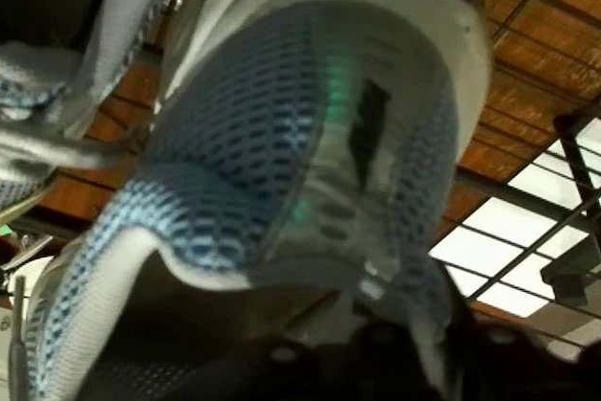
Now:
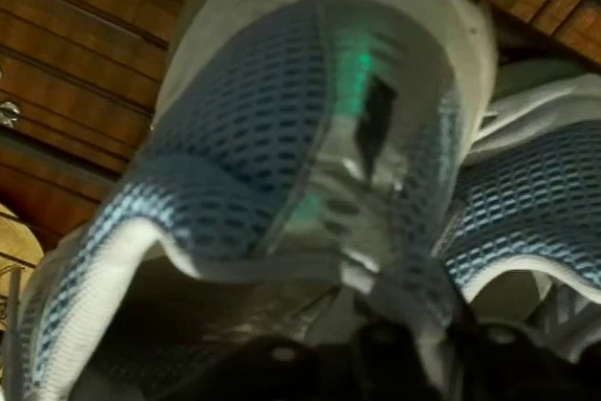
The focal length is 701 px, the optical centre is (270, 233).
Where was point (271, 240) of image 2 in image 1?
moved
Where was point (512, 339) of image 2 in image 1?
on the gripper
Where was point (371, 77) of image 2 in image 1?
moved
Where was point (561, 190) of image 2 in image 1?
out of view
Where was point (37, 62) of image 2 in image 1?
out of view
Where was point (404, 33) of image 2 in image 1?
moved
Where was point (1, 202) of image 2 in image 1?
out of view
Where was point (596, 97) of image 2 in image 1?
out of view
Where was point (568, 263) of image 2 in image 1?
out of view
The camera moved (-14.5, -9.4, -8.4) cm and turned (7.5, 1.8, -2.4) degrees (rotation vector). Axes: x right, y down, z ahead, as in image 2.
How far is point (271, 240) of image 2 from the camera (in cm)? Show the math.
Match in image 1: it moved, so can't triangulate
Depth ≈ 13.3 cm
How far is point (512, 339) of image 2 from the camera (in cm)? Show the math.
Match in image 1: it moves with the camera, so can't triangulate
Depth ≈ 12.8 cm
